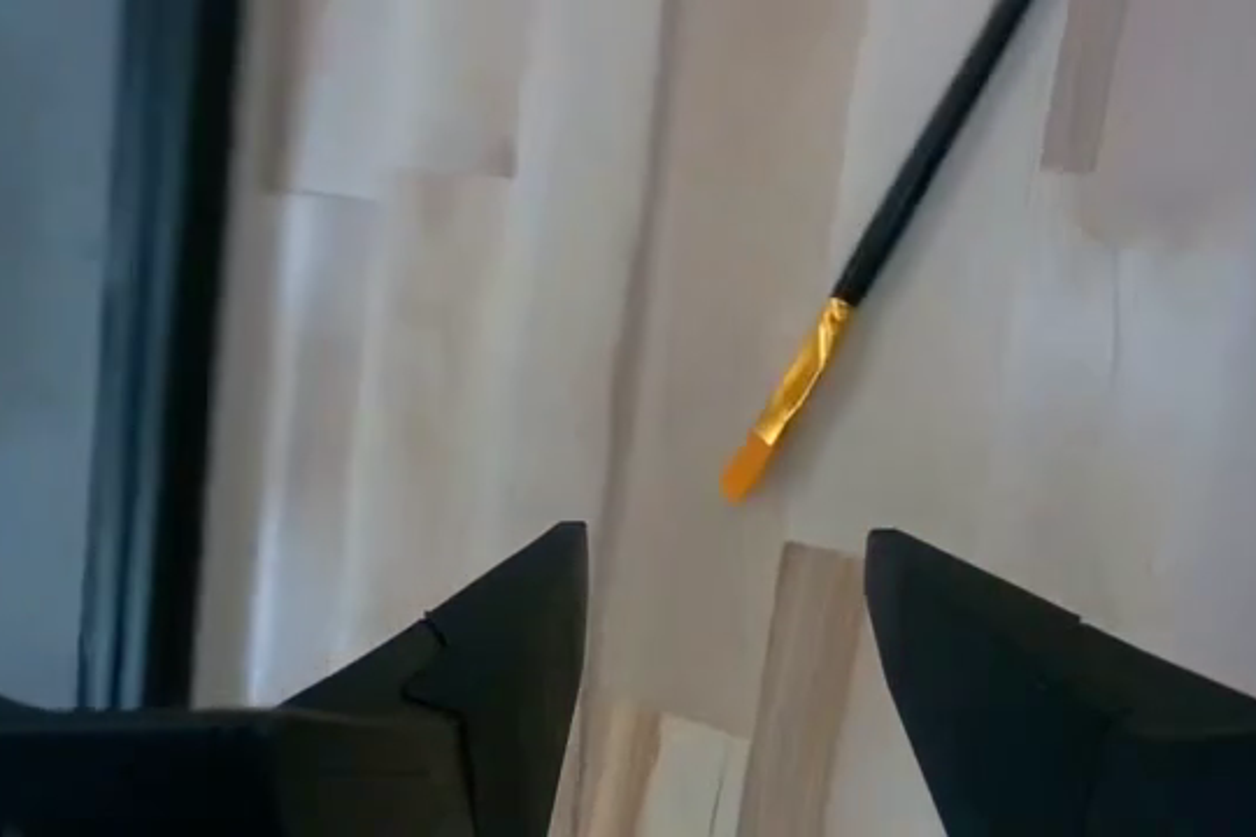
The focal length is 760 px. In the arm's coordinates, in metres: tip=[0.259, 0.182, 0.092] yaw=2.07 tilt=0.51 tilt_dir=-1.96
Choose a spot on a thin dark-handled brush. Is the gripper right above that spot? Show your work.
Thin dark-handled brush: pixel (840, 326)
Spot straight below the gripper: (814, 515)
Error right in the picture: about 0.008 m
Error up in the picture: about 0.046 m
Picture right, in the arm's axes = (cos(yaw), sin(yaw)) = (cos(2.07), sin(2.07)) = (-0.479, 0.878)
Picture up, in the arm's axes = (-sin(yaw), cos(yaw)) = (-0.878, -0.479)
Move = error right * picture right + error up * picture up = 0.008 * (-0.479, 0.878) + 0.046 * (-0.878, -0.479) = (-0.044, -0.015) m
Target = tip + move = (0.259, 0.182) + (-0.044, -0.015) = (0.215, 0.167) m
Length of the move = sqrt((-0.044)^2 + (-0.015)^2) = 0.046 m
Lined up (within 0.02 m)? 0.046 >= 0.02, so no
